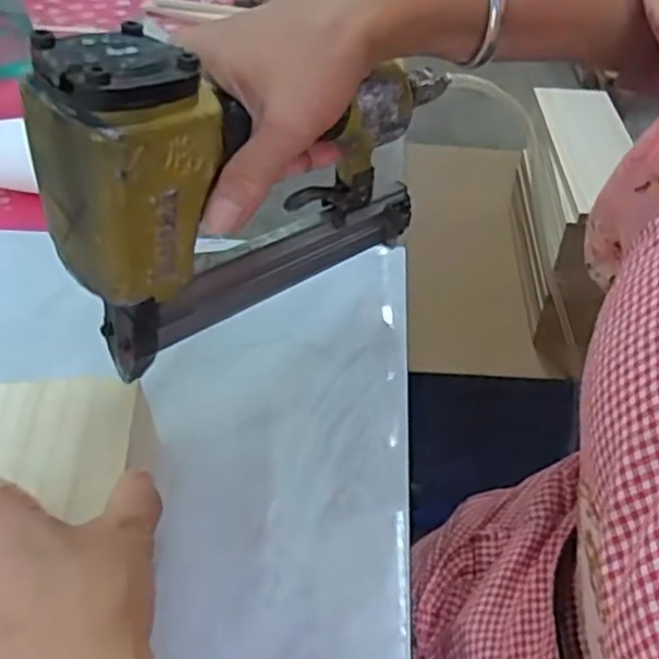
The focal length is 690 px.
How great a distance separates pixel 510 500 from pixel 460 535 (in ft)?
0.139

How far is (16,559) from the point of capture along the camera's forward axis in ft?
0.861

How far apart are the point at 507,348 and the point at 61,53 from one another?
3.111 feet

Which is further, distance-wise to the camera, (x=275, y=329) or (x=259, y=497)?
(x=275, y=329)

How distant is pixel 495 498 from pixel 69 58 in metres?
0.367

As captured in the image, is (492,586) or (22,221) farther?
(22,221)

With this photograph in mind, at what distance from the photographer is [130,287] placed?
30.1 cm

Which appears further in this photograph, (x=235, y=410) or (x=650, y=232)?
(x=235, y=410)

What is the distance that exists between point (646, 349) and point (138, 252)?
0.199 metres

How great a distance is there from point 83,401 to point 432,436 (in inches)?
22.01

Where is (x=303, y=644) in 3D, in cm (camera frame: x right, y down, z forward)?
(-1.0, 14.7, 34.7)

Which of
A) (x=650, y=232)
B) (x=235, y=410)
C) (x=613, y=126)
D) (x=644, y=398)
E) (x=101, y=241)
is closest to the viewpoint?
(x=644, y=398)

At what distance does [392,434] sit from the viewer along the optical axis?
1.411ft

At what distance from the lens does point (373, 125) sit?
0.363m

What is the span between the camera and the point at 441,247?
1.065m

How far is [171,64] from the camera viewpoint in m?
0.262

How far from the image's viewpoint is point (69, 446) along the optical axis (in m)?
0.360

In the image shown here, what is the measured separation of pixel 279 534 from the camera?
1.272 feet

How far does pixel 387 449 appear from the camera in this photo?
0.422 metres

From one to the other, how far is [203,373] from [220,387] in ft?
0.049

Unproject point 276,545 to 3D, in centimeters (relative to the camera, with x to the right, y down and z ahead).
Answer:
(-2.6, 11.2, 38.3)

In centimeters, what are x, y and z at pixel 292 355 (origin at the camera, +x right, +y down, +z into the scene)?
(-2.3, 1.6, 47.2)

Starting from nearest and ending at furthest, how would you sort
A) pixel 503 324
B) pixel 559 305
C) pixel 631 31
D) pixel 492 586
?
pixel 631 31 < pixel 492 586 < pixel 559 305 < pixel 503 324
